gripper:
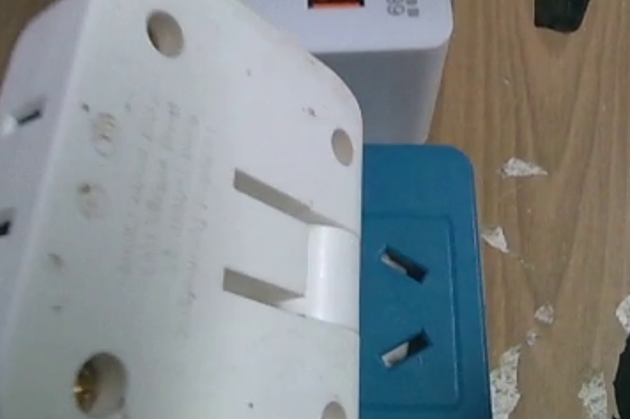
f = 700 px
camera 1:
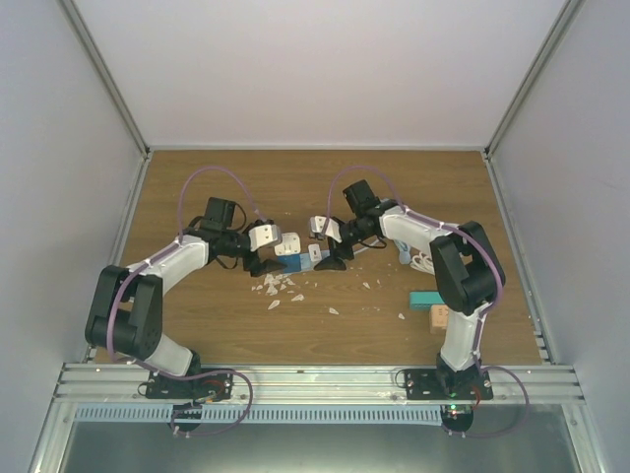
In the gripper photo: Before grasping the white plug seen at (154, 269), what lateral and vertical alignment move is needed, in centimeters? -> Left 1.8 centimetres and up 2.7 centimetres
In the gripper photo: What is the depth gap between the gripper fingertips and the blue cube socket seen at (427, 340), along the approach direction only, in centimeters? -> Approx. 1.1 centimetres
